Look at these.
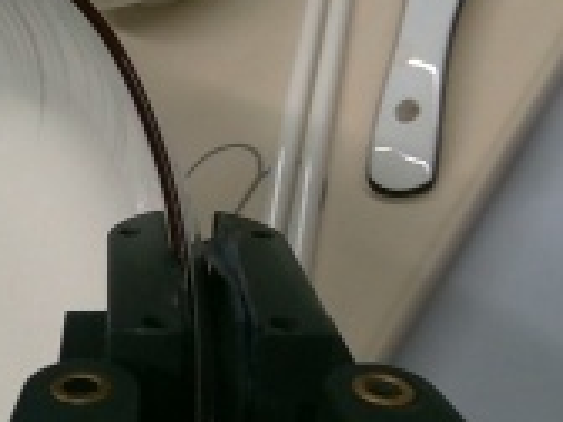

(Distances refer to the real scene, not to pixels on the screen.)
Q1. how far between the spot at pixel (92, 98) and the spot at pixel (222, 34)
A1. 10.3 centimeters

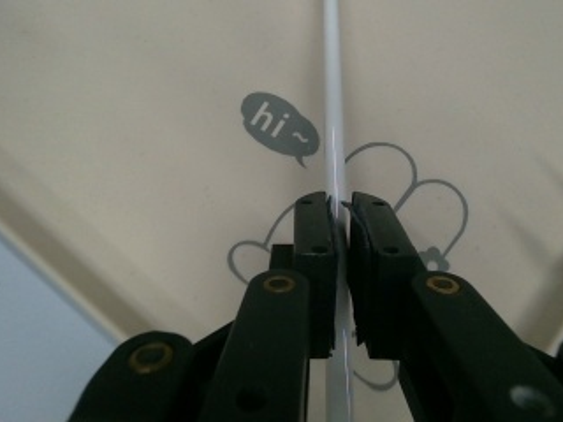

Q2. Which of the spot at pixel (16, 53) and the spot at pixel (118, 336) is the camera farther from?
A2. the spot at pixel (16, 53)

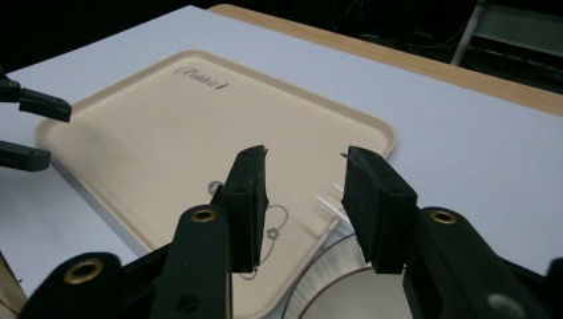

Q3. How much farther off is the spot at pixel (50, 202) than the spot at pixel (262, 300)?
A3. 7.6 centimeters

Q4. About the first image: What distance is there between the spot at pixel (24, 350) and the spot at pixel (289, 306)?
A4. 10.5 centimeters

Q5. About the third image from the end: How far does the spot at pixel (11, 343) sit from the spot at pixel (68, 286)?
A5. 2.2 centimeters

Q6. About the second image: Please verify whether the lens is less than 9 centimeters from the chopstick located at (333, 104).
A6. no

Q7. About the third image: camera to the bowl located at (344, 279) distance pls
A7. 15.6 centimeters

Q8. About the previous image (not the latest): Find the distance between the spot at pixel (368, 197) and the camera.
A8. 10.2 centimeters

